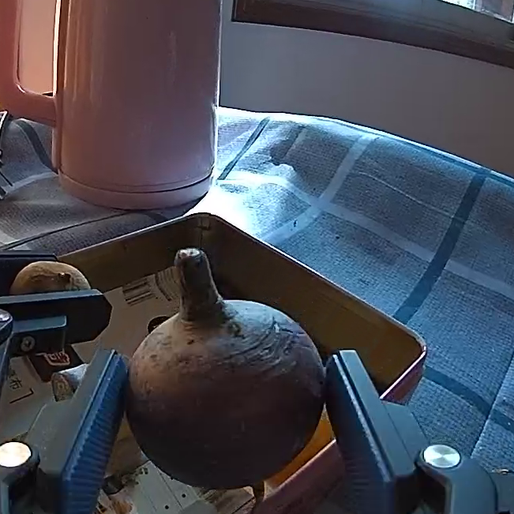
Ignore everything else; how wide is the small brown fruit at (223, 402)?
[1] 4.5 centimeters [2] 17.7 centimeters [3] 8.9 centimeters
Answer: [1]
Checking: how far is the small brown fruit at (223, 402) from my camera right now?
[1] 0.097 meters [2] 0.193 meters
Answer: [1]
